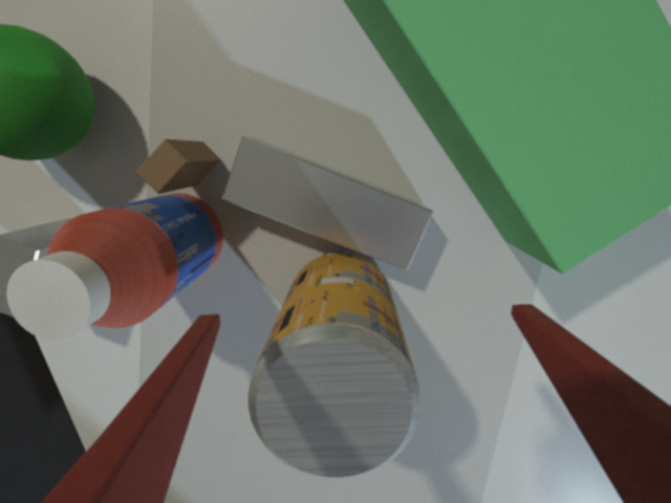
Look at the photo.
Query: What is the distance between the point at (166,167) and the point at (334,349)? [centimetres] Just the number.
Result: 12
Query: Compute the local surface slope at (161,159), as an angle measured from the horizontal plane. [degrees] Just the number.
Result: 0
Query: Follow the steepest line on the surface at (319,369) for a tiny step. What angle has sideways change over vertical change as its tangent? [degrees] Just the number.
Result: 90
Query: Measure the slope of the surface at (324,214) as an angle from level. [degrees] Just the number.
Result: 0
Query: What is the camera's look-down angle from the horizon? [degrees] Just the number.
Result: 77
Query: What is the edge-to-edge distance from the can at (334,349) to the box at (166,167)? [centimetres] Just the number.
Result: 8
